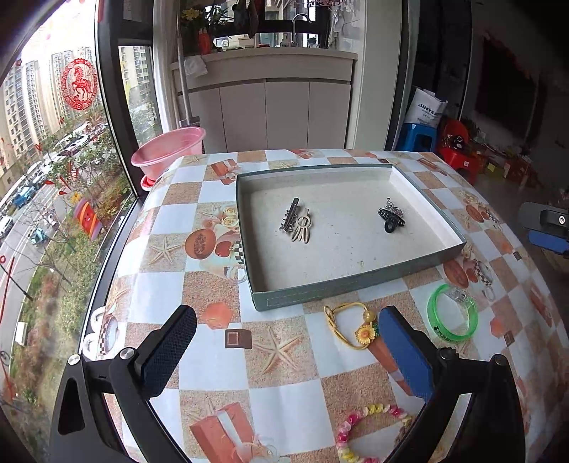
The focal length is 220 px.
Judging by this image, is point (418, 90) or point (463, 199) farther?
point (418, 90)

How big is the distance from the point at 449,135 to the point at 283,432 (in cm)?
221.1

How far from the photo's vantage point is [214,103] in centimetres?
113.8

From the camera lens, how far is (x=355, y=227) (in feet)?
0.944

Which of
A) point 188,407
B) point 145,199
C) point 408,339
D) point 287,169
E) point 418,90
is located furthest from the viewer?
point 418,90

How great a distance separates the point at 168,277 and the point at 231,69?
4.415 ft

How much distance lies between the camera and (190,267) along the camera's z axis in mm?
237

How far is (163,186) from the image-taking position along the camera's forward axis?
35.1 cm

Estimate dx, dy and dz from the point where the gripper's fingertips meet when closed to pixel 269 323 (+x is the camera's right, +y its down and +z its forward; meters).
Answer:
(-0.017, 0.042, 0.071)

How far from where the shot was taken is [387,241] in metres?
0.270

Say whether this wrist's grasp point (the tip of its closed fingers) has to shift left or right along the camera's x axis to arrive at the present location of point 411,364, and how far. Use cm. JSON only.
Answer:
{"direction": "right", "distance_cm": 5.1}

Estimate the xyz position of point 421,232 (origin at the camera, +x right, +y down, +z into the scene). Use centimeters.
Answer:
(20.3, -1.7, 28.6)

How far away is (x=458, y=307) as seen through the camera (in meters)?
0.202

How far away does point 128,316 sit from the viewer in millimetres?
182

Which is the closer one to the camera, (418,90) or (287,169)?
(287,169)

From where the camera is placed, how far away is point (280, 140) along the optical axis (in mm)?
1437

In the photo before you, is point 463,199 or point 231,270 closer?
point 231,270

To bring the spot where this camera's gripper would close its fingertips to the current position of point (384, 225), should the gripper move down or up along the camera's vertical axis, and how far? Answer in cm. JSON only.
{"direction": "up", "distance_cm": 6.0}

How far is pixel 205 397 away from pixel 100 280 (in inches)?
33.03

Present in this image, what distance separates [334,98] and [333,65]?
0.245 meters

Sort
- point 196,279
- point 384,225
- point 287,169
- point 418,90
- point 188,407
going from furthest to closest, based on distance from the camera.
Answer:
point 418,90
point 287,169
point 384,225
point 196,279
point 188,407

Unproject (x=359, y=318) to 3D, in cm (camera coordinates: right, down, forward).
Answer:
(7.2, 7.5, 20.4)

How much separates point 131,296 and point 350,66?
1588 mm

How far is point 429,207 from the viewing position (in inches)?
11.61

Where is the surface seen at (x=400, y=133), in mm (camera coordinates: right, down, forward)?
(875, -848, 1367)

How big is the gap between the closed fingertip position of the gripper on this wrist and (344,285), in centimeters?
9.2

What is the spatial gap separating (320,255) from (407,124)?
1657 millimetres
